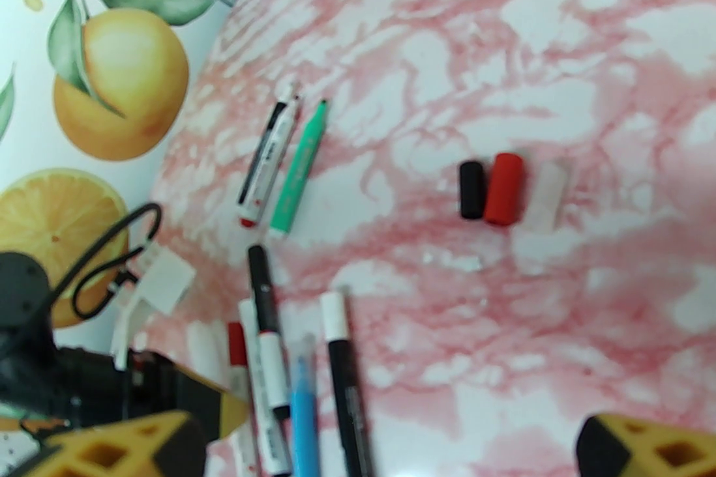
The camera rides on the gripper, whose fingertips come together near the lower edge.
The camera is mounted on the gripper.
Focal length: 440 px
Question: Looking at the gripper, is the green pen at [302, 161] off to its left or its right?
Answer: Left.

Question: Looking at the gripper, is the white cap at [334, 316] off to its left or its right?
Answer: Left.

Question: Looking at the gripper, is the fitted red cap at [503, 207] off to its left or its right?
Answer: Right.

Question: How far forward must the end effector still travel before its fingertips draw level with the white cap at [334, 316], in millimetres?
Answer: 159 mm.

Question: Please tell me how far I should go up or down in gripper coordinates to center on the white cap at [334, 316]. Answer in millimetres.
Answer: Down by 82 mm.

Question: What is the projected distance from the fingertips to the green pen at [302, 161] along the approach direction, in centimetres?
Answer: 27.3 cm.

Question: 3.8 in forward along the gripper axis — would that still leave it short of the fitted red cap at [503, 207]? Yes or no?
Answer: Yes.

